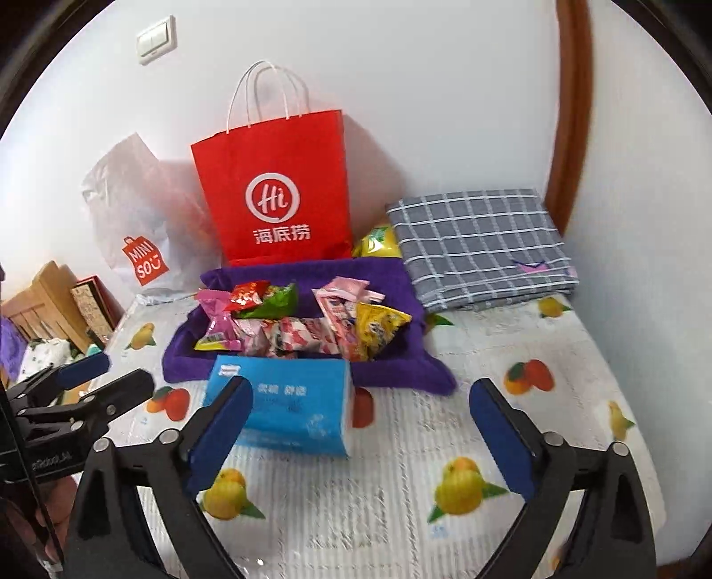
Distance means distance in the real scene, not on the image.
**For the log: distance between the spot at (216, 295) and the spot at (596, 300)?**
Roughly 72.9 cm in a straight line.

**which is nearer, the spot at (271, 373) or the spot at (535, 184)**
Going with the spot at (271, 373).

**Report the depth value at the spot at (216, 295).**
36.4 cm.

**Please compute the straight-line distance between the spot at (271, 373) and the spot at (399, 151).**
Looks like 42.9 cm.

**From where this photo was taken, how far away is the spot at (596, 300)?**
Depth: 43.3 cm.

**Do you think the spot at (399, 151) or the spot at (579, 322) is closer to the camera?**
The spot at (579, 322) is closer.

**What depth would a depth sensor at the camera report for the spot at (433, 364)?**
The spot at (433, 364) sits about 30.0 cm away.

